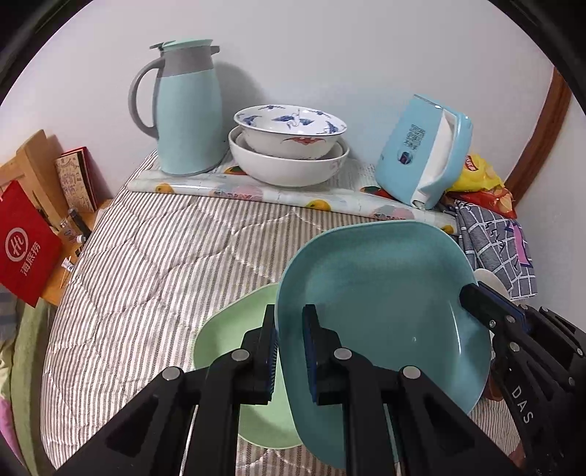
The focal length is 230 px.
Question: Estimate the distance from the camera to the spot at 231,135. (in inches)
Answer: 12.4 inches.

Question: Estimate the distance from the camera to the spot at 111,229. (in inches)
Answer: 10.8 inches.

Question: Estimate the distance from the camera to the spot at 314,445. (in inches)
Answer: 3.3 inches.

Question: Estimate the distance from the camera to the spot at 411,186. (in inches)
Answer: 13.3 inches.

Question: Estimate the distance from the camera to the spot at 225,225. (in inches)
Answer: 12.0 inches.

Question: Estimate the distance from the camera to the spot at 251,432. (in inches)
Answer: 5.8 inches.

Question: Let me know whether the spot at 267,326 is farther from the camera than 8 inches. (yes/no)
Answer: No.

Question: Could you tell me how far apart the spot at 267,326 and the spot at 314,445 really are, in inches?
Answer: About 2.7 inches, straight-line.

